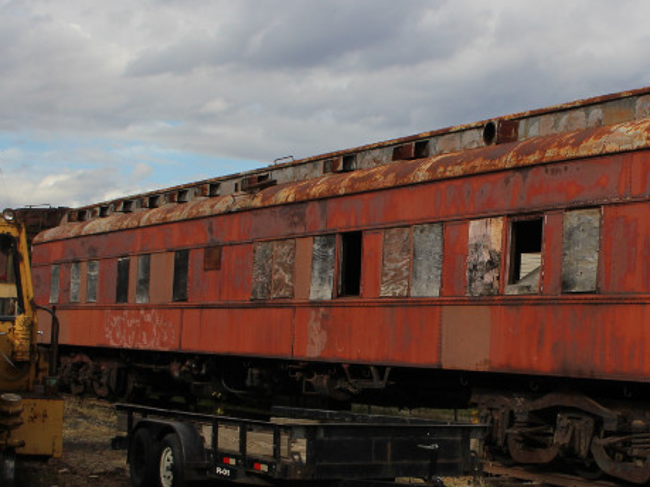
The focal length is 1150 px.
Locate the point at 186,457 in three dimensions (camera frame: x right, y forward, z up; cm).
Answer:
(-124, 1048, -193)

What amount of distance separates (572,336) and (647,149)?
79.4 inches

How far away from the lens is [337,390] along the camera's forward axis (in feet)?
51.6

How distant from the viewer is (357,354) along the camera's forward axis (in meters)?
14.8

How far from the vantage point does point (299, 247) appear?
16.5 meters

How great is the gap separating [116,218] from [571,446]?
44.4 feet

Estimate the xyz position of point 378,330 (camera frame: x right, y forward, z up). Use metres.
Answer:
(0.67, 14.44, -1.09)

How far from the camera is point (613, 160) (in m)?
11.0

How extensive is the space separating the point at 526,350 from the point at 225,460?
3.48 m

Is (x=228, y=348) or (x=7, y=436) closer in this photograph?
(x=7, y=436)

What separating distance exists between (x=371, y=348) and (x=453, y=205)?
7.91ft

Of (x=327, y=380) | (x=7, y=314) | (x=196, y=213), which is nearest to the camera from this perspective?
(x=7, y=314)

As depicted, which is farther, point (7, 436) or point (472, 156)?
point (472, 156)

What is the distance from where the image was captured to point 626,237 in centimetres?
1070

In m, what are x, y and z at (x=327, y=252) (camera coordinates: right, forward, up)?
(0.05, 15.73, -0.13)

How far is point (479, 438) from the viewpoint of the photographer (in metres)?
9.98

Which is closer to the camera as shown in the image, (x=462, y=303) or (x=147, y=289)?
(x=462, y=303)

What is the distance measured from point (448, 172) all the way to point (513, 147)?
3.43 ft

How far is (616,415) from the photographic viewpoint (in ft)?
36.6

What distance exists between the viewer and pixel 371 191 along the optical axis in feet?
48.9

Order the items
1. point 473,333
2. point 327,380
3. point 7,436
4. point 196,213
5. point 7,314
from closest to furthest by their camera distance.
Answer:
point 7,436, point 7,314, point 473,333, point 327,380, point 196,213

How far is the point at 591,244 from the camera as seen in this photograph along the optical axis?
11161 mm

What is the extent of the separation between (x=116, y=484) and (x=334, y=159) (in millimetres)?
6784
